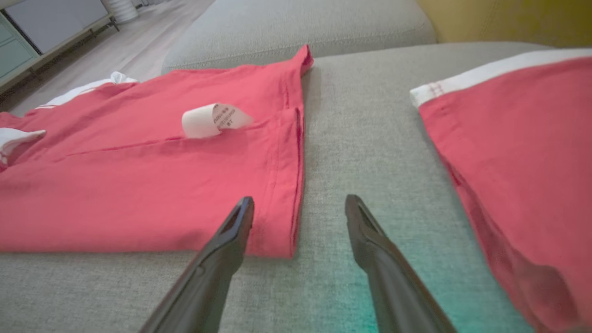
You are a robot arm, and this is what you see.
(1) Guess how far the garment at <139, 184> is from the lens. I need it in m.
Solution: Depth: 0.151 meters.
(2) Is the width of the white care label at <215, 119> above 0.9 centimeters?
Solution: Yep.
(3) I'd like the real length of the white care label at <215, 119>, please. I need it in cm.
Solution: Somewhere around 4.3 centimeters.
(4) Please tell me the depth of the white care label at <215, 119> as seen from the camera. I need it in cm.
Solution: Maybe 15.2 centimeters.
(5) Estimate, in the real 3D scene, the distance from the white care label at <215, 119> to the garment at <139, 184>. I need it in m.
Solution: It comes to 0.068 meters.
